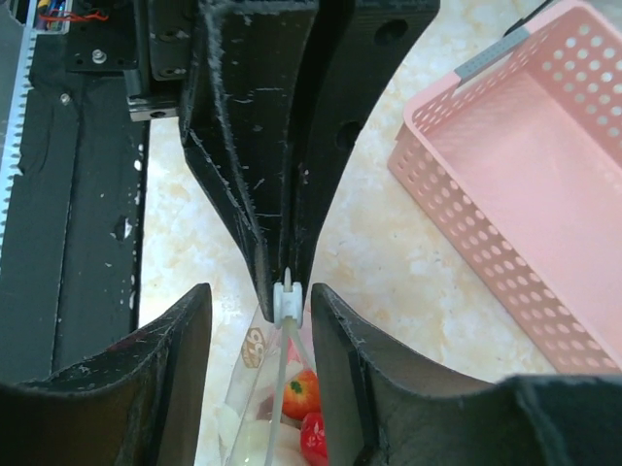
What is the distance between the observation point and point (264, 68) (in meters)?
0.09

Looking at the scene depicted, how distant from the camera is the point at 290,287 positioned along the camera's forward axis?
14.7cm

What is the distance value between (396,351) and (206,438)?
0.29 m

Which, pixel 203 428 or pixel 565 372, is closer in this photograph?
pixel 203 428

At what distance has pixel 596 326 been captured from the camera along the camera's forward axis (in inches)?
15.38

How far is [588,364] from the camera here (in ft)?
1.08

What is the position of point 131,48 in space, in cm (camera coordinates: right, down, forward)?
(-17.9, -18.5, 40.3)

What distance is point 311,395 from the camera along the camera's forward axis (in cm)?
28.6

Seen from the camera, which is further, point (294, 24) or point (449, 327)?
point (449, 327)

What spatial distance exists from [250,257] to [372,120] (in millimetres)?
305

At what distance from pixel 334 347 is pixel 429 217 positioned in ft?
1.05

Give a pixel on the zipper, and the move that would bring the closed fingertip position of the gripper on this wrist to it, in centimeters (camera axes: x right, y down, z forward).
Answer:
[286, 301], offset (0.9, 0.2, -0.4)

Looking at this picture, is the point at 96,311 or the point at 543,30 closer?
the point at 96,311

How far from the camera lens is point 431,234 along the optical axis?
39.8 centimetres

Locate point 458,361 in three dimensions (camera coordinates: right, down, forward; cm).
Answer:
(12.4, 11.0, 36.8)

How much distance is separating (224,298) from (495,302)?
0.24 m

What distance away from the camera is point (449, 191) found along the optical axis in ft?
1.13

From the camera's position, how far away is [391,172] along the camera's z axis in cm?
41.0
